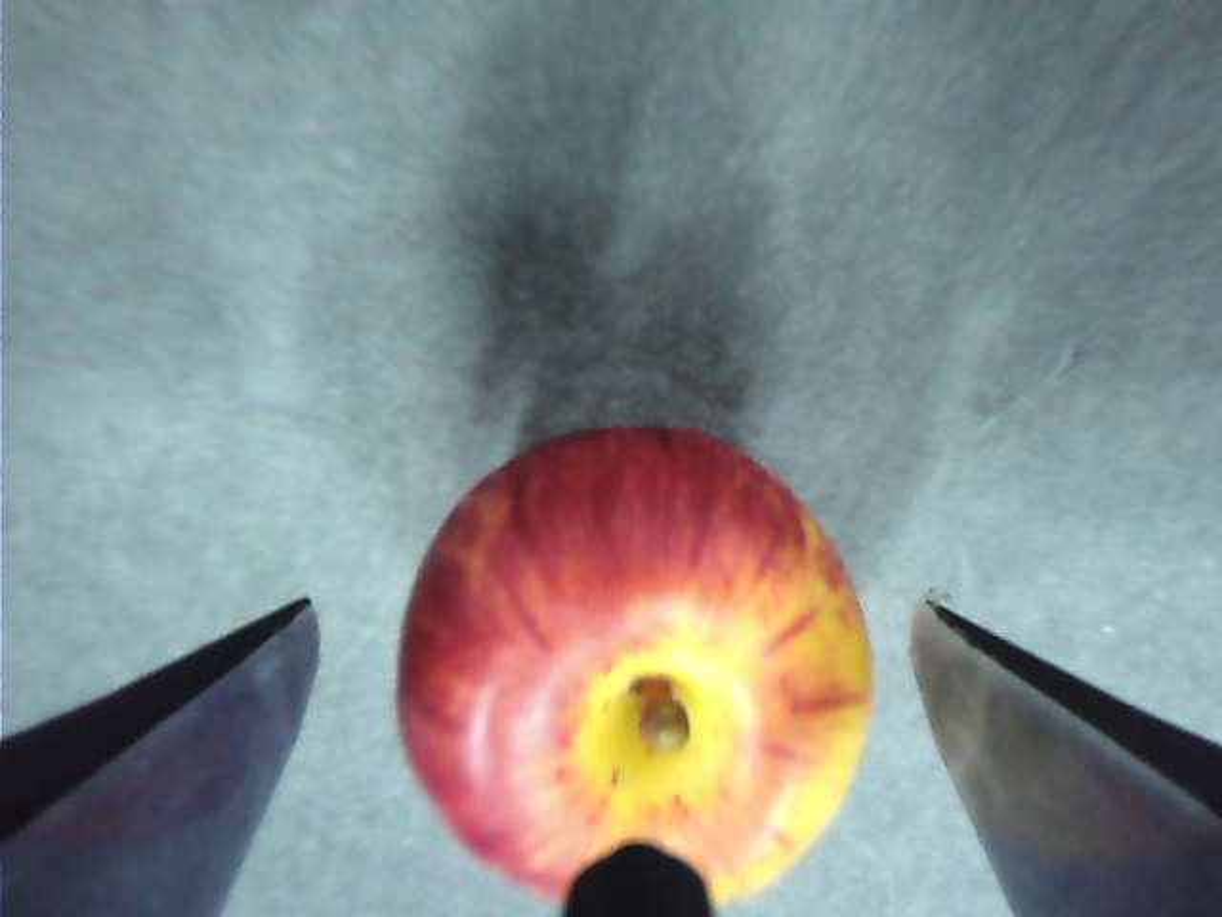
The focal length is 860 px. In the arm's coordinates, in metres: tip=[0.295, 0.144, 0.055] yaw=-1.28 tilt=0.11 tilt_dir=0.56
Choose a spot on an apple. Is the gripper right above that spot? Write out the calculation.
Apple: at (634, 654)
Spot straight below the gripper: (625, 622)
Offset right in the picture ≈ 0.001 m
Offset up in the picture ≈ 0.005 m (measured in the arm's xy plane; from this camera angle, the point appears below the landing spot)
Picture right, in the arm's axes = (cos(yaw), sin(yaw)) = (cos(-1.28), sin(-1.28)) = (0.287, -0.958)
Picture up, in the arm's axes = (-sin(yaw), cos(yaw)) = (0.958, 0.287)
Move = offset right × picture right + offset up × picture up = 0.001 × (0.287, -0.958) + 0.005 × (0.958, 0.287) = (0.005, 0.000) m
New position = tip + move = (0.295, 0.144) + (0.005, 0.000) = (0.300, 0.144) m
Distance to move = √(0.005² + 0.000²) = 0.005 m
Lined up (within 0.02 m)? 0.005 < 0.02, so yes
